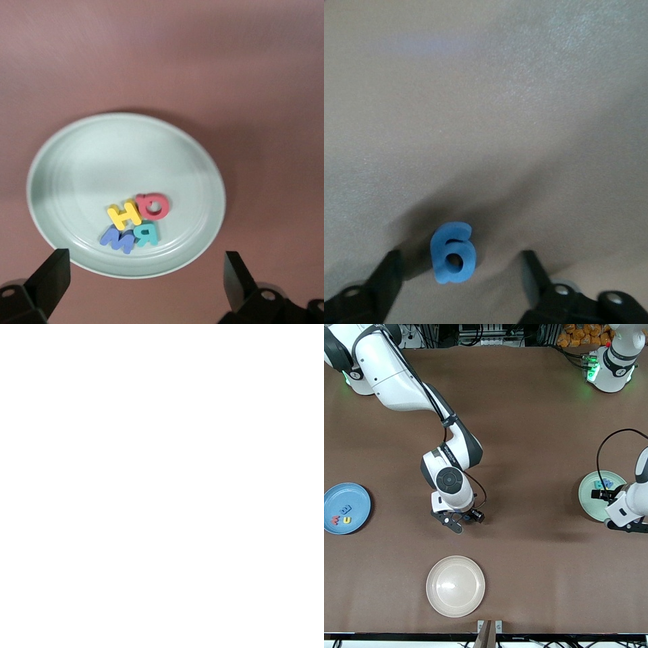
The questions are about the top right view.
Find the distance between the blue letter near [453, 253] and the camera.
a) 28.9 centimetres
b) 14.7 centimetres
b
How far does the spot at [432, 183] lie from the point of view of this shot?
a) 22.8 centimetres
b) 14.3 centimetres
b
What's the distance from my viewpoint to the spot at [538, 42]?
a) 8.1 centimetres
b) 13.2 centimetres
b
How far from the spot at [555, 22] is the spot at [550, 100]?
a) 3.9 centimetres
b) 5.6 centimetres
a
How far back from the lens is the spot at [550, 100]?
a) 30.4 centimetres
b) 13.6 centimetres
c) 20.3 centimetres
b
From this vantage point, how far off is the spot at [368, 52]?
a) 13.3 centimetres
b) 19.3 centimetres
a
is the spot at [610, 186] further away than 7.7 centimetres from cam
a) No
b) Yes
b
